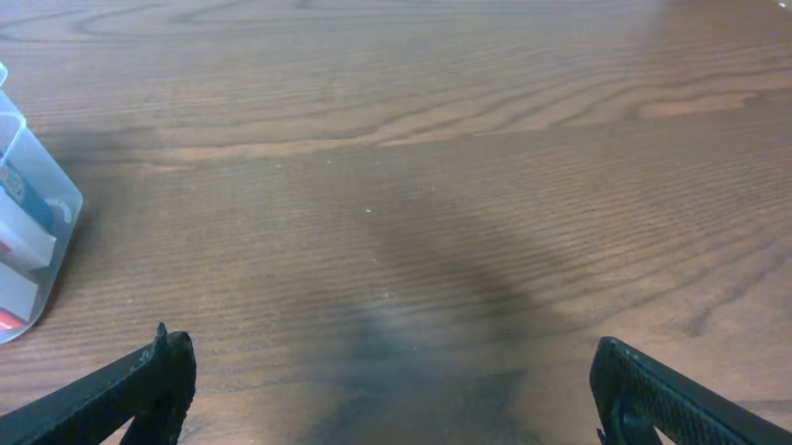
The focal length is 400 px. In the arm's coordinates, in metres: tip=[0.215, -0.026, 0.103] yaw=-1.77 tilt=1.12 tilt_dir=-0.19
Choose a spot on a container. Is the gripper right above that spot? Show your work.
Container: pixel (40, 193)
Going straight down, the gripper lands: below the image
Error right in the image ≈ -0.213 m
Error up in the image ≈ 0.129 m
Image right, in the arm's axes = (cos(yaw), sin(yaw)) = (cos(-1.77), sin(-1.77)) = (-0.198, -0.980)
Image up, in the arm's axes = (-sin(yaw), cos(yaw)) = (0.980, -0.198)
Move = error right × image right + error up × image up = -0.213 × (-0.198, -0.980) + 0.129 × (0.980, -0.198) = (0.169, 0.183) m
Target = tip + move = (0.215, -0.026) + (0.169, 0.183) = (0.384, 0.157) m
Length of the move = √(0.169² + 0.183²) = 0.249 m
Lined up (within 0.02 m)? 0.249 ≥ 0.02, so no
